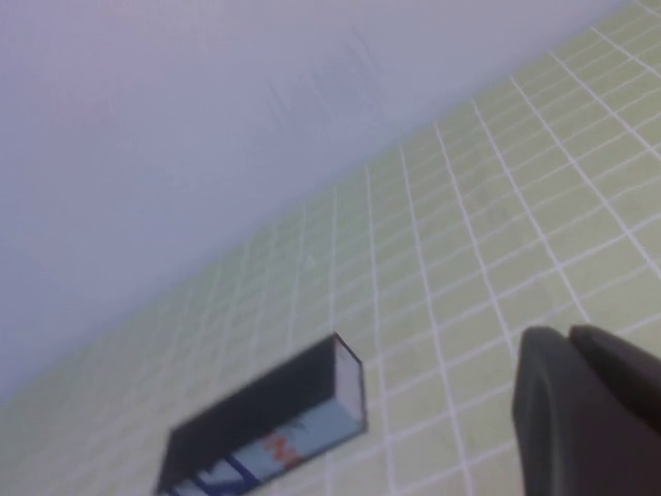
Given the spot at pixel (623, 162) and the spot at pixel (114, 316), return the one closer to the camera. The spot at pixel (623, 162).
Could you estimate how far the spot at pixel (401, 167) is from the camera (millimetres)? 722 mm.
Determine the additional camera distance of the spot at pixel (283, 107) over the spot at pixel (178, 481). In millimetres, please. 285 mm.
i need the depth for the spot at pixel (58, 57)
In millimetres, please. 712 mm.
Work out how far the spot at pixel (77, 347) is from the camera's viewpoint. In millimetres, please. 966 mm.
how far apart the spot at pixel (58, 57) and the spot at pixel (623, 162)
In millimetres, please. 597 mm.
